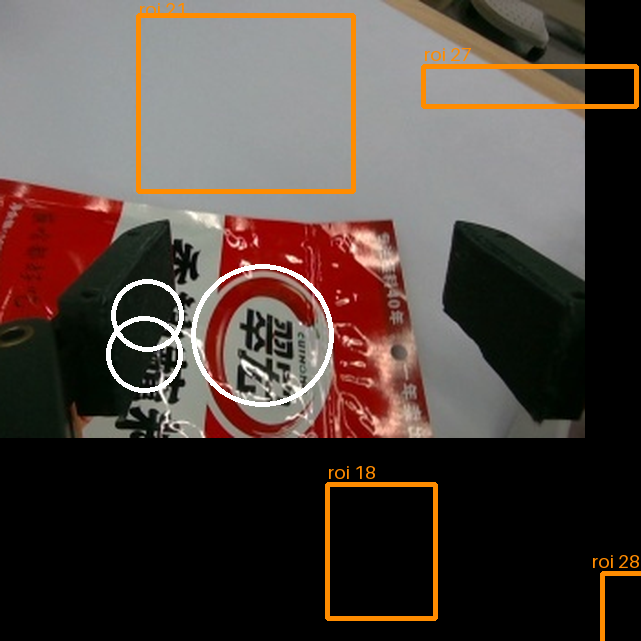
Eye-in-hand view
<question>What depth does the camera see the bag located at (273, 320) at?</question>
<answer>Roughly 20.5 cm.</answer>
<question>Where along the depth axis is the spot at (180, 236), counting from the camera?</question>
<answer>Roughly 21.9 cm.</answer>
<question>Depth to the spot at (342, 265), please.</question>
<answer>Roughly 22.8 cm.</answer>
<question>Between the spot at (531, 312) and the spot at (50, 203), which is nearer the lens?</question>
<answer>The spot at (531, 312).</answer>
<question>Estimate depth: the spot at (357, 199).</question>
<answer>Roughly 26.5 cm.</answer>
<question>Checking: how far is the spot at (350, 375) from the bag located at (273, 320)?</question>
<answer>Roughly 4.6 cm.</answer>
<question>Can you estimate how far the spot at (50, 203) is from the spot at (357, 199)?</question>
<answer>Roughly 18.1 cm.</answer>
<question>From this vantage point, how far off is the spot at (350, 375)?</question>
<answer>Roughly 19.4 cm.</answer>
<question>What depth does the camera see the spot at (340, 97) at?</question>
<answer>Roughly 32.3 cm.</answer>
